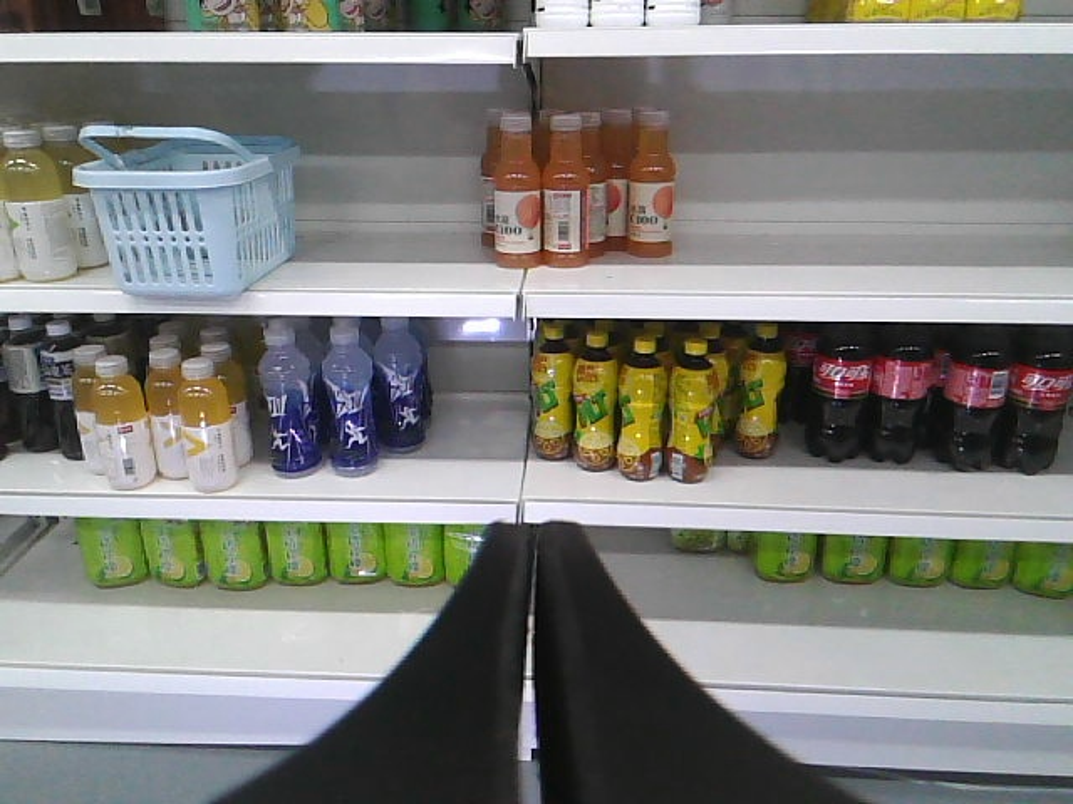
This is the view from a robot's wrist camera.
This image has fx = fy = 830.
From the gripper camera's point of view, where exactly is the coke? Please answer with x, y, z in mm using the axes x forward, y right, z down. Answer: (1168, 435, -10)
